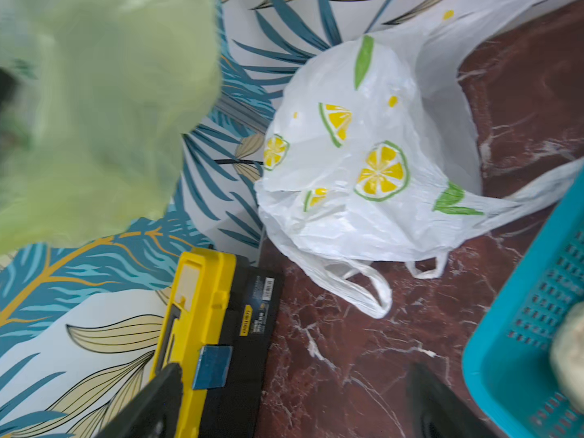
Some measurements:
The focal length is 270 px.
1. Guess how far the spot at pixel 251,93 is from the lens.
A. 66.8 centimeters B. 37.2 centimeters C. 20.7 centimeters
A. 66.8 centimeters
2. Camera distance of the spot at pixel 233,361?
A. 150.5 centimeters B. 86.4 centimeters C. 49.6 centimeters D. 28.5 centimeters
C. 49.6 centimeters
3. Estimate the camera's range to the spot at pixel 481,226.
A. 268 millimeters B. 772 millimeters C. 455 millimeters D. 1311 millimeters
A. 268 millimeters
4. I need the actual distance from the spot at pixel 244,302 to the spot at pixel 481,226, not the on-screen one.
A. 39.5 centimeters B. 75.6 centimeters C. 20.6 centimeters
A. 39.5 centimeters
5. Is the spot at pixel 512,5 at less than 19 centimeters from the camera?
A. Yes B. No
B. No
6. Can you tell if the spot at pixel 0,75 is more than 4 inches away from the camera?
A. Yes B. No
A. Yes
